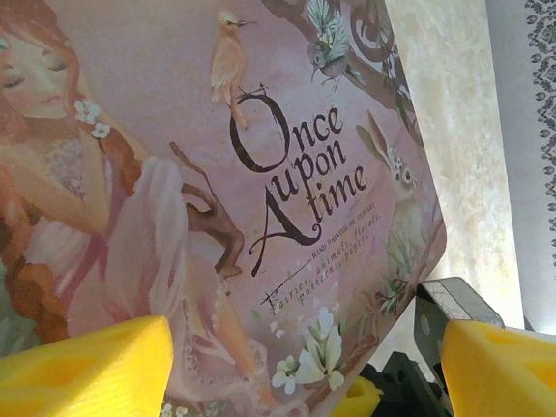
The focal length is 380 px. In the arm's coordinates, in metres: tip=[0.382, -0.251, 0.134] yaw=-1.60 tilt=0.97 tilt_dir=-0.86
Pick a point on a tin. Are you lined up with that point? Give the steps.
Tin: pixel (193, 157)
Going straight down, the gripper lands at: (226, 320)
Offset right in the image ≈ -0.014 m
Offset up in the image ≈ 0.048 m
Image right, in the arm's axes = (cos(yaw), sin(yaw)) = (cos(-1.60), sin(-1.60)) = (-0.029, -1.000)
Image up, in the arm's axes = (-sin(yaw), cos(yaw)) = (1.000, -0.029)
Move = offset right × image right + offset up × image up = -0.014 × (-0.029, -1.000) + 0.048 × (1.000, -0.029) = (0.048, 0.013) m
Goal = tip + move = (0.382, -0.251) + (0.048, 0.013) = (0.430, -0.238) m
Distance to move = √(0.048² + 0.013²) = 0.050 m
Lined up (within 0.02 m)? 0.050 ≥ 0.02, so no
